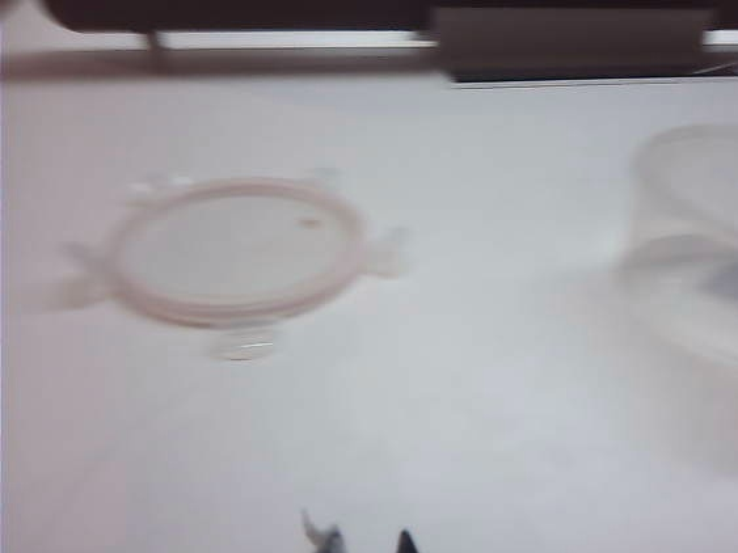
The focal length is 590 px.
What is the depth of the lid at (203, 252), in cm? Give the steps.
Physical size ≈ 15.5 cm
Opposite edges: (106, 264), (364, 234)
Apparent size = √((364 - 106)² + (264 - 234)²) = 260 px
Depth = focal length × physical size / apparent size = 590 × 15.5 / 260 = 35.2 cm
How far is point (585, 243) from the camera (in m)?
0.400
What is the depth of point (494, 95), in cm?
62.2
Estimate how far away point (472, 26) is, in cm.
70.0
